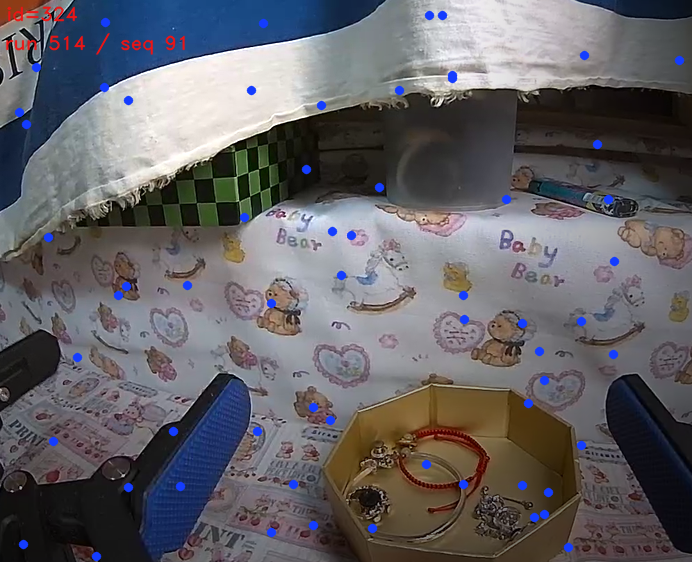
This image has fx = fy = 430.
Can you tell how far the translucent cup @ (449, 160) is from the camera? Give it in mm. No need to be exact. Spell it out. two hundred twenty-two millimetres
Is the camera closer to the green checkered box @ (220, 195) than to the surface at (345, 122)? yes
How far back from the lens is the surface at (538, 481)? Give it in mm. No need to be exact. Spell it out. two hundred four millimetres
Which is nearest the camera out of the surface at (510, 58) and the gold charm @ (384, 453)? the surface at (510, 58)
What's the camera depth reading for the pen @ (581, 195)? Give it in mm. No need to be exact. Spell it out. two hundred twenty-two millimetres
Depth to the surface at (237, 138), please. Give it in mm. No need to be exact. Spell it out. one hundred ninety-nine millimetres
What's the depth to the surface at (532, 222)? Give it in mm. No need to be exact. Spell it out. two hundred five millimetres
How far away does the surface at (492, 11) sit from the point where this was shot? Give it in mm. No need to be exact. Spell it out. one hundred thirty-four millimetres
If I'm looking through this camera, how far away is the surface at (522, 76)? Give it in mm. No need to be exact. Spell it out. one hundred forty-eight millimetres
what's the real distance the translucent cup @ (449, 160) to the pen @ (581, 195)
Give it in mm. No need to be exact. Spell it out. eighty-five millimetres
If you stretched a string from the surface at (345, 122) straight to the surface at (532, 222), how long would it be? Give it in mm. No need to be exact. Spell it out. one hundred eighty-three millimetres
